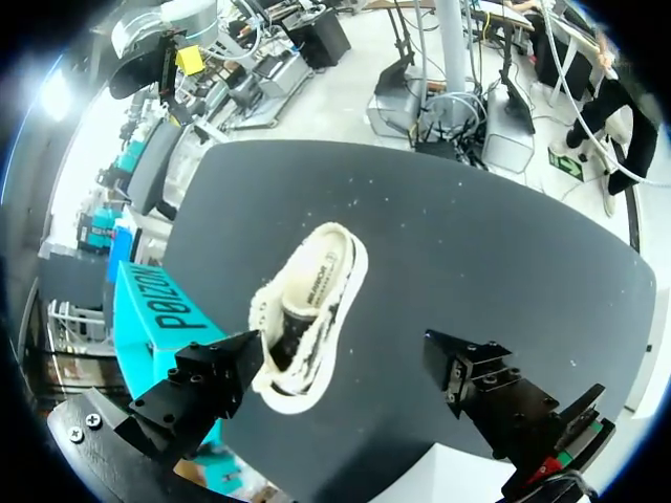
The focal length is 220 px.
Question: What's the range from the camera to the spot at pixel 499,343?
Answer: 20.0 cm

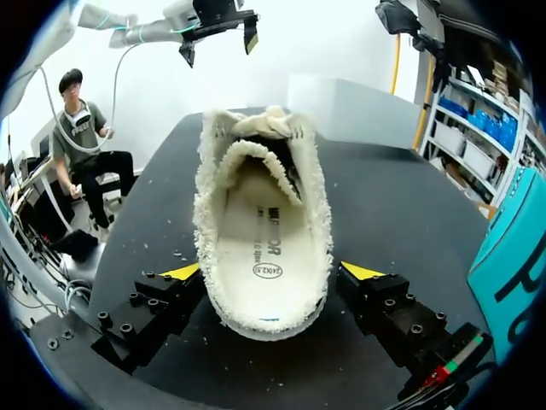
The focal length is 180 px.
Question: What's the range from the camera to the spot at pixel 186,233?
Answer: 15.3 cm

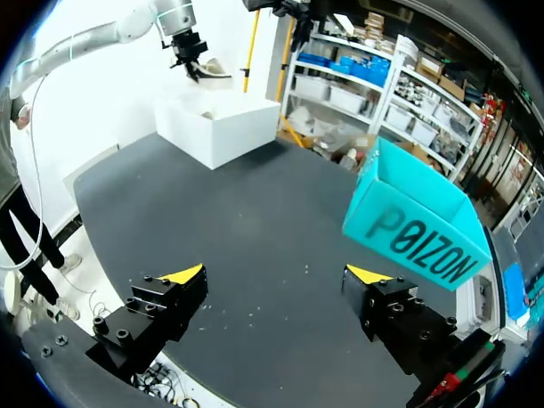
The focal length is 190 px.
Question: What's the range from the camera to the spot at pixel 310,55?
Answer: 172.4 cm

